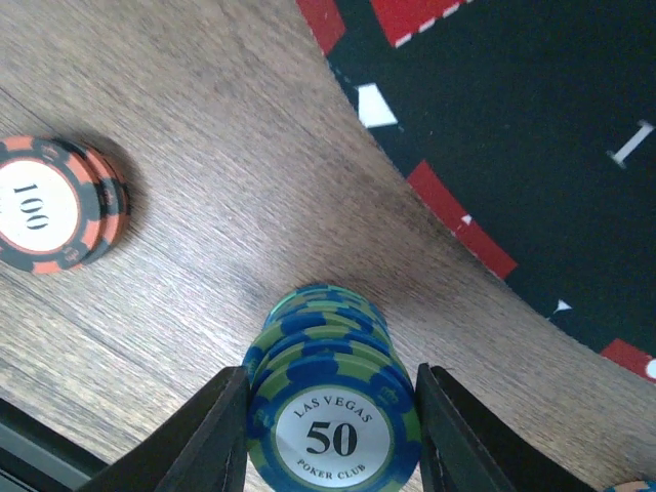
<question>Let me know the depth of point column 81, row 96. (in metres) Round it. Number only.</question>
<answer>0.12</answer>
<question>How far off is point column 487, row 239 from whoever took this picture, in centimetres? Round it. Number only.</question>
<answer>12</answer>
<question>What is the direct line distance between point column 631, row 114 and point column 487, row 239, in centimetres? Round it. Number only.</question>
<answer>5</answer>
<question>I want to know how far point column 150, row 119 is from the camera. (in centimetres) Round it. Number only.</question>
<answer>12</answer>
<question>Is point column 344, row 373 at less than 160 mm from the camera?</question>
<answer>Yep.</answer>
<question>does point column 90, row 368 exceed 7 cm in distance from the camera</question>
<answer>Yep.</answer>
